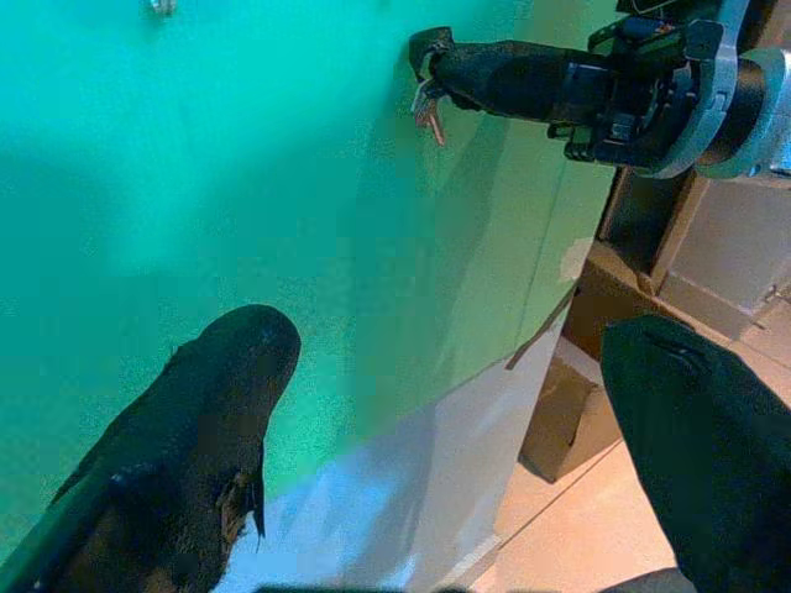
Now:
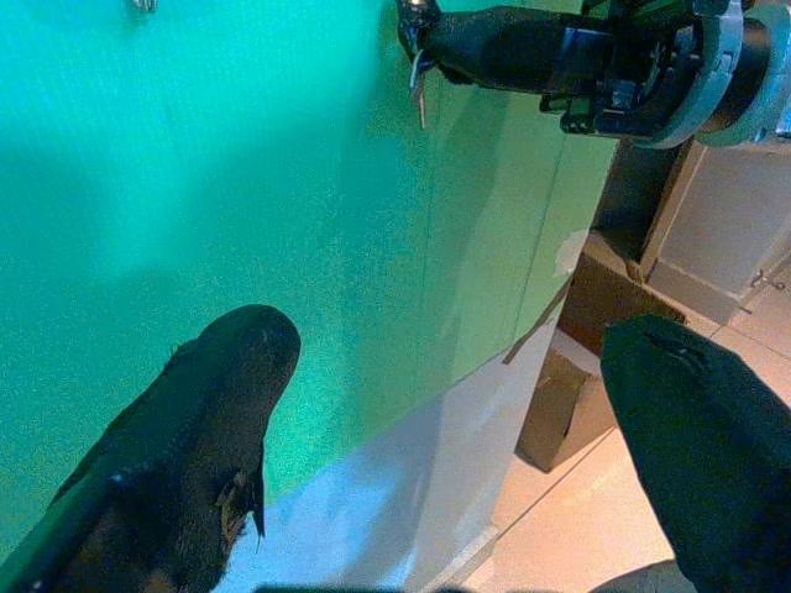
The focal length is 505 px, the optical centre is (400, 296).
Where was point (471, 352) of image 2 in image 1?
[473, 358]
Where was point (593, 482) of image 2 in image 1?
[598, 493]
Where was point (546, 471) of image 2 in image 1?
[551, 481]
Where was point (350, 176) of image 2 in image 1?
[355, 183]
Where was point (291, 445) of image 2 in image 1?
[293, 442]
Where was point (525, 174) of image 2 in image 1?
[528, 185]
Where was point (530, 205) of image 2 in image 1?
[533, 215]
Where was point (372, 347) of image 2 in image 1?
[374, 349]
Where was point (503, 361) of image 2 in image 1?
[506, 367]
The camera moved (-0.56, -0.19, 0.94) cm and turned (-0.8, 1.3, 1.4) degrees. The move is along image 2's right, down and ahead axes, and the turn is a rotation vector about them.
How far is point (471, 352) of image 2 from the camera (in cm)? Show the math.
In image 1: (473, 358)
Lens distortion: small
Without the rotation = (473, 358) rotated by (0.8, -1.3, -1.4) degrees = (463, 349)
Disparity in x = 463 − 471 = -8 px, too small to triangulate
Depth by eye ≈ 41.8 cm
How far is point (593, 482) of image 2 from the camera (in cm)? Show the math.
In image 1: (598, 493)
Lens distortion: small
Without the rotation = (598, 493) rotated by (0.8, -1.3, -1.4) degrees = (588, 479)
Disparity in x = 588 − 593 = -5 px, too small to triangulate
Depth by eye ≈ 91.7 cm
